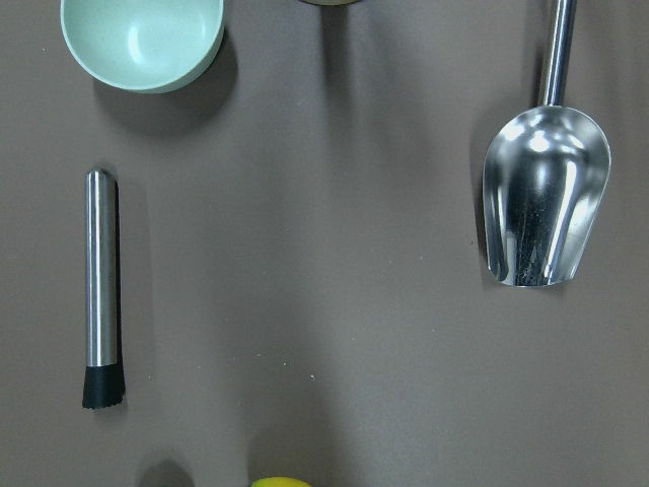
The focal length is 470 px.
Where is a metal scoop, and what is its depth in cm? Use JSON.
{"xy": [547, 198], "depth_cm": 37.8}
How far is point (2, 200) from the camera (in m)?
0.43
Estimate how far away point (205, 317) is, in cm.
42.1
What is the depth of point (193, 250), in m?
0.42
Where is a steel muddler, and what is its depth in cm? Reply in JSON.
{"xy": [101, 284], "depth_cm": 40.7}
